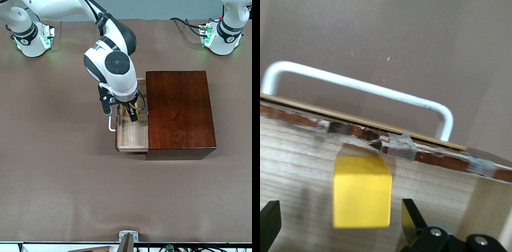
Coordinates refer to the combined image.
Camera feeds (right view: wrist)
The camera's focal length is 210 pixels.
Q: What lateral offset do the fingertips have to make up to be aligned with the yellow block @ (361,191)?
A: Right: 15 millimeters
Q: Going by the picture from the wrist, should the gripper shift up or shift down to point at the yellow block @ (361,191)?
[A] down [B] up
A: B
